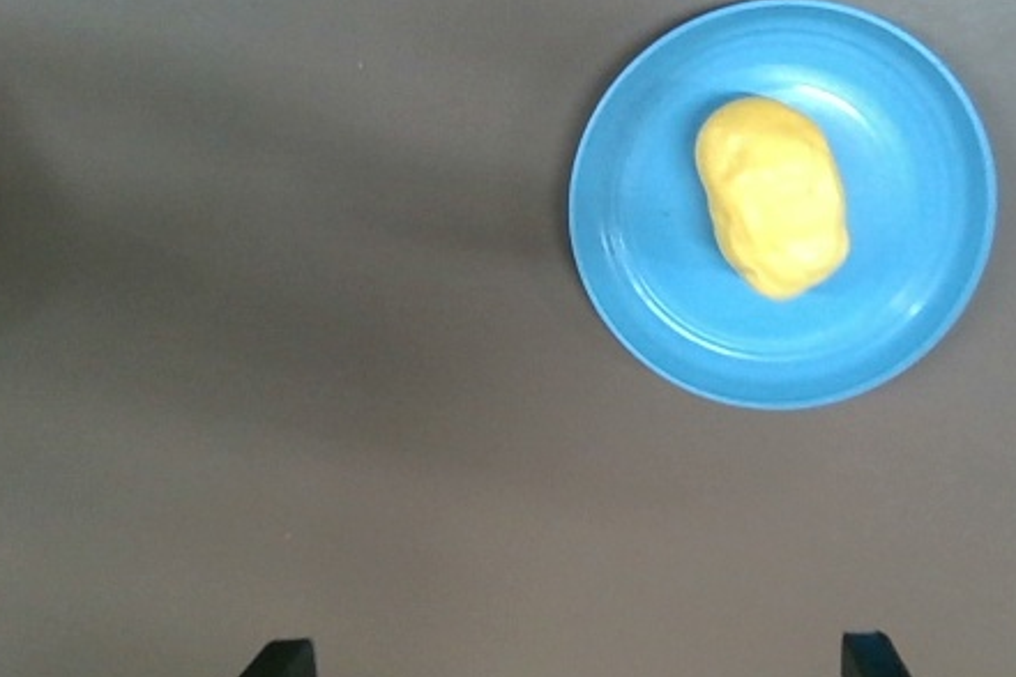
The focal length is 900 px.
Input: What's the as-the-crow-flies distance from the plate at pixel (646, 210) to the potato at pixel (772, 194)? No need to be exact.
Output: approximately 0.07m
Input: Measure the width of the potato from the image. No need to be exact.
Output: approximately 0.06m
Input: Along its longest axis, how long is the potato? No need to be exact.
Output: approximately 0.09m
